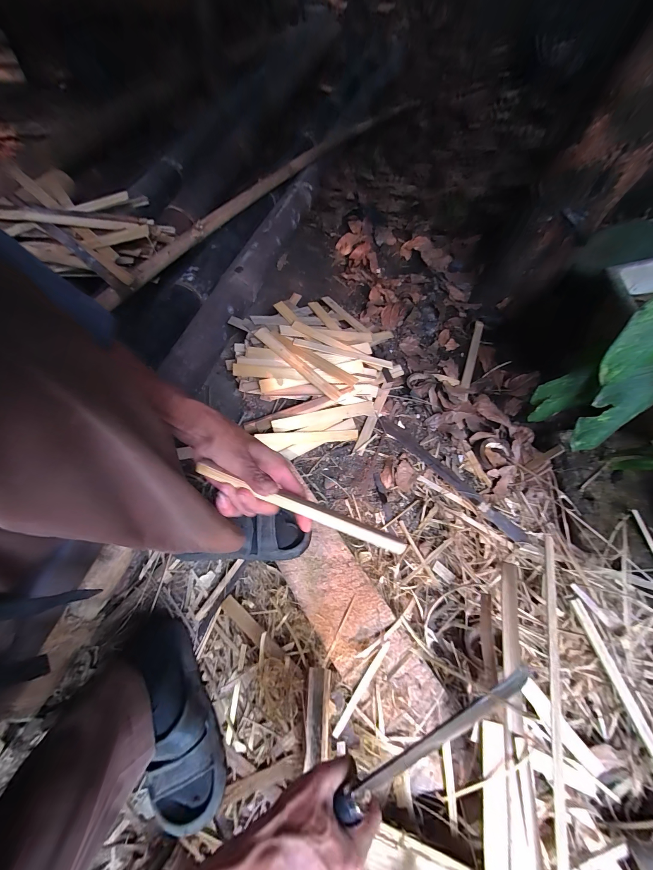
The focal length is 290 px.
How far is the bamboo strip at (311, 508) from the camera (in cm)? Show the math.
Endpoints: (196, 464), (406, 550)
True span ≈ 23.6 cm
Span in pixels = √((406 - 196)² + (550 - 464)²) = 227 px
Depth = focal length × true span / span in pixels = 290 × 23.6 / 227 = 30.1 cm
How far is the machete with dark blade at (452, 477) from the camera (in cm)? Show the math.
Endpoints: (380, 419), (526, 543)
True span ≈ 42.0 cm
Span in pixels = √((526 - 380)² + (543 - 419)²) = 192 px
Depth = focal length × true span / span in pixels = 290 × 42.0 / 192 = 63.4 cm
